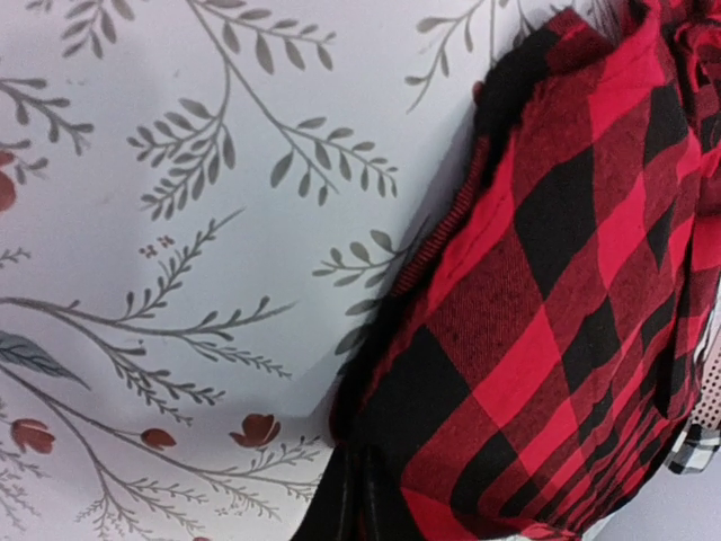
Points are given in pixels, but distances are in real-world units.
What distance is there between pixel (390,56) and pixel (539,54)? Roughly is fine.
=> 5 cm
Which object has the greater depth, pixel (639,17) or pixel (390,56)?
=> pixel (639,17)
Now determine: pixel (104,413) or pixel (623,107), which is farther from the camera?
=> pixel (623,107)
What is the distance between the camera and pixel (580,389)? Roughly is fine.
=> 16 cm
